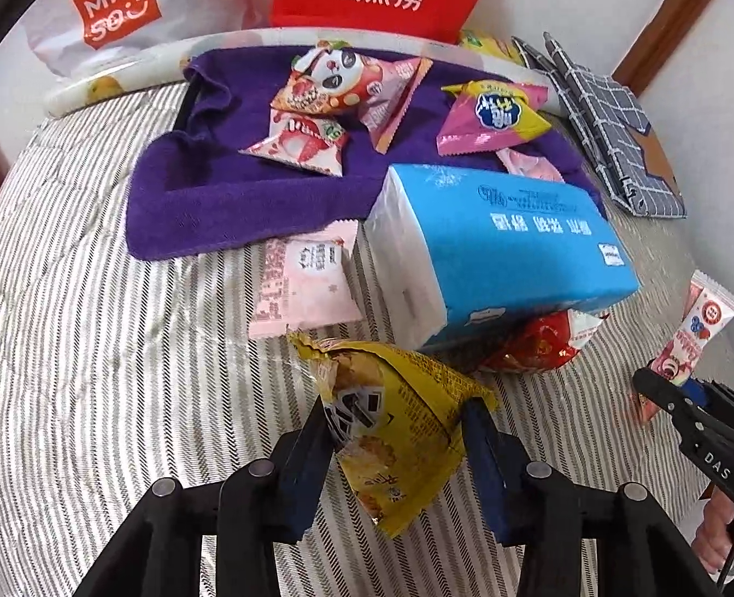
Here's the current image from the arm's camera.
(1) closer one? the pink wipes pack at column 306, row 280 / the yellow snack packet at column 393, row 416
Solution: The yellow snack packet
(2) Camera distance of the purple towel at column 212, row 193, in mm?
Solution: 151 millimeters
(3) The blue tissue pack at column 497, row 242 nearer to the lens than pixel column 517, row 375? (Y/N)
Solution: Y
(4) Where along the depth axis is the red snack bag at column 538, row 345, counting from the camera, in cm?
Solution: 14.0 centimeters
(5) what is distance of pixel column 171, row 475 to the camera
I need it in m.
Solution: 0.120 meters
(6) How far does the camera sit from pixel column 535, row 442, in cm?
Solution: 16.1 centimeters
